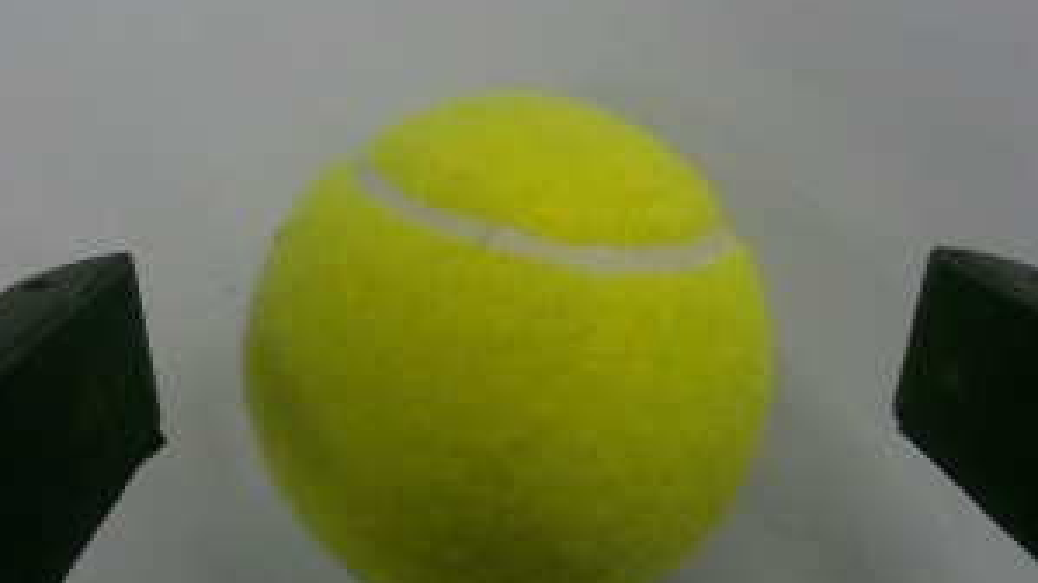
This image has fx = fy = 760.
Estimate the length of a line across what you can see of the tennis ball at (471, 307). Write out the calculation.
Actual span ~ 5.7 cm
Edge pixels: (366, 148), (653, 579)
Apparent span = sqrt((653 - 366)**2 + (579 - 148)**2) = 518 px
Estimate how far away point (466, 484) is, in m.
0.072
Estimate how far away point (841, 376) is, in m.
0.129
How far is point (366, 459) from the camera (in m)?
0.075
